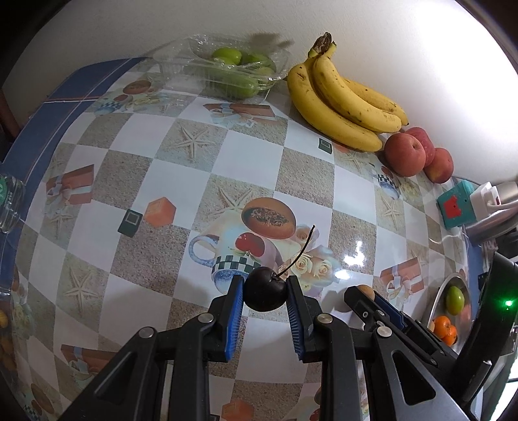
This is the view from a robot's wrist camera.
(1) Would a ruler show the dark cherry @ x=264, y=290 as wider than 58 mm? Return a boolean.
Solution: False
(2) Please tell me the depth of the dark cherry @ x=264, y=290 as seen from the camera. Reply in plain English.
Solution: In this image, the depth of the dark cherry @ x=264, y=290 is roughly 0.11 m.
